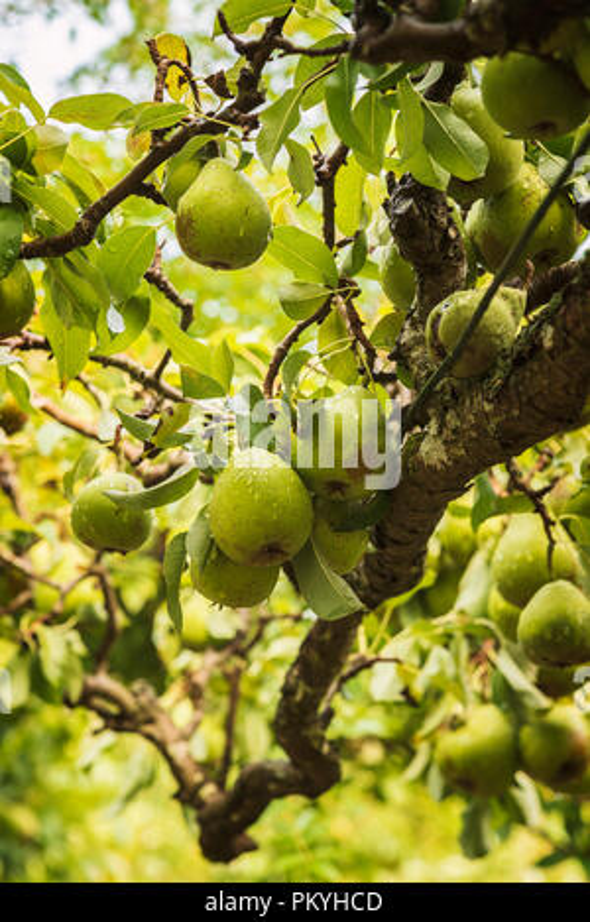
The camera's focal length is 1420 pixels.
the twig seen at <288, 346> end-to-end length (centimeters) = 8.3
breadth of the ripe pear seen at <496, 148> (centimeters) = 6.8
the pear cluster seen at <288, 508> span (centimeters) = 15.8
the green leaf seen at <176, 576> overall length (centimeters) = 6.4
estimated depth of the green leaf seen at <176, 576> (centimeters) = 93.3
